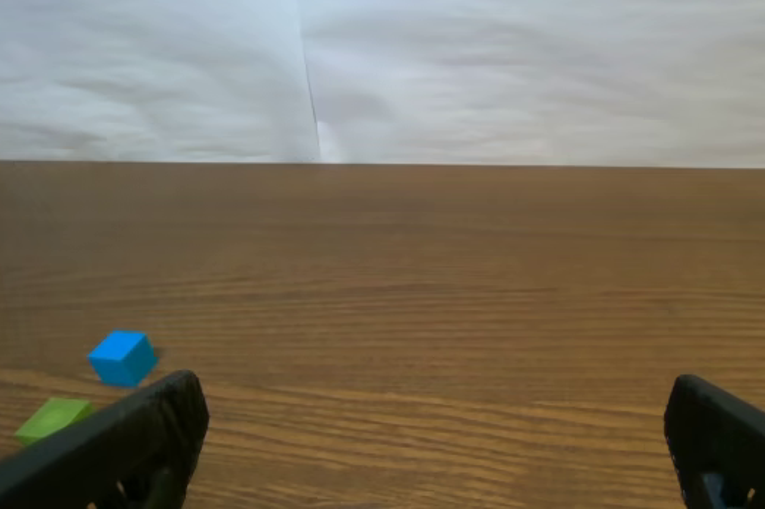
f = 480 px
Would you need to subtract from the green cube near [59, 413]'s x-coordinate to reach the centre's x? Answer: no
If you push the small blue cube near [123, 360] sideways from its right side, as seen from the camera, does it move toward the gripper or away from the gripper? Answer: away from the gripper
